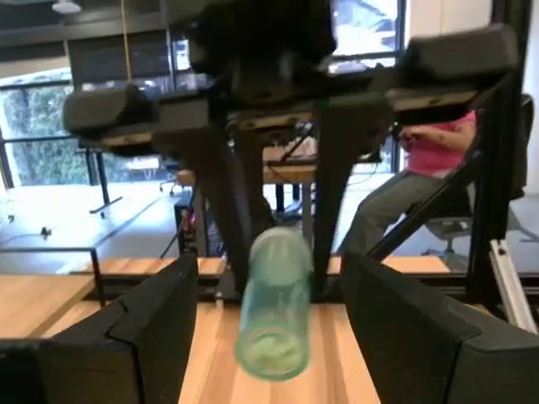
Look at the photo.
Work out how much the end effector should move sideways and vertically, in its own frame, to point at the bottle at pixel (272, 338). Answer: right 0.2 in; down 1.5 in
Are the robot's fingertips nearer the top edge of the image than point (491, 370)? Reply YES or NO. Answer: YES
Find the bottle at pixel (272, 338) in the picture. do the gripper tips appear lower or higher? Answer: higher
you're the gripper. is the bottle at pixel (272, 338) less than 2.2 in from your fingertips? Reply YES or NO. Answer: YES
